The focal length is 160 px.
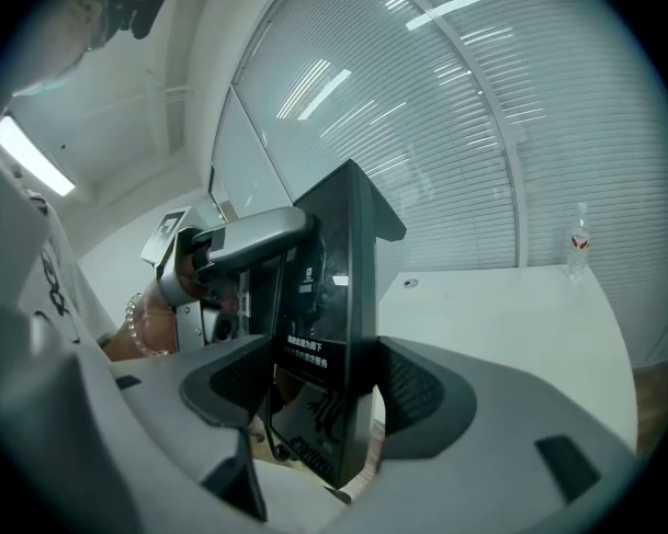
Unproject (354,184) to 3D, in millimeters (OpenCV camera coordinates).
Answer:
(16, -60, 113)

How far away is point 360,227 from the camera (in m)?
0.107

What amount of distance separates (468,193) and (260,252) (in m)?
0.677

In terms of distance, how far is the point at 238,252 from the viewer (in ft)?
0.340

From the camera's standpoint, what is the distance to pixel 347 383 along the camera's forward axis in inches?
3.45

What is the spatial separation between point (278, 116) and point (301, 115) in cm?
19.4

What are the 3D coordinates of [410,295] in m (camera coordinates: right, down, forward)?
(0.307, 0.115, 0.628)

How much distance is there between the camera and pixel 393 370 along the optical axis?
86mm

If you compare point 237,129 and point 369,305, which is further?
point 237,129

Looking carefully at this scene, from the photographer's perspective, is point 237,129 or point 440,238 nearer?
point 440,238

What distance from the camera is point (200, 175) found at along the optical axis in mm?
2070

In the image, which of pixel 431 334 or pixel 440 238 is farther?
pixel 440 238

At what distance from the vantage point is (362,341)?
0.097 m

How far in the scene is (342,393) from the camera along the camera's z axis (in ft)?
0.287

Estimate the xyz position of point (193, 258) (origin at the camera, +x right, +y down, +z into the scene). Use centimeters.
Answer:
(-12.6, -0.7, 12.2)

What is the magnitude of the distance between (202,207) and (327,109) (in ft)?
9.186

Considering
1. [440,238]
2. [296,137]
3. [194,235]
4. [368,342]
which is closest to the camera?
[368,342]

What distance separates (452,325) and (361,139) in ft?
2.484

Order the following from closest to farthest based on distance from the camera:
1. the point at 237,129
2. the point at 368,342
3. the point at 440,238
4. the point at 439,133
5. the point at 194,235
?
1. the point at 368,342
2. the point at 194,235
3. the point at 439,133
4. the point at 440,238
5. the point at 237,129

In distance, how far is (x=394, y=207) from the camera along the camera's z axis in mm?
669

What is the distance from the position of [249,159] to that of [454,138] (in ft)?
4.373

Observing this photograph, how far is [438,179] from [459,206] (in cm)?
12.7

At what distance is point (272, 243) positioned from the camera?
107 mm
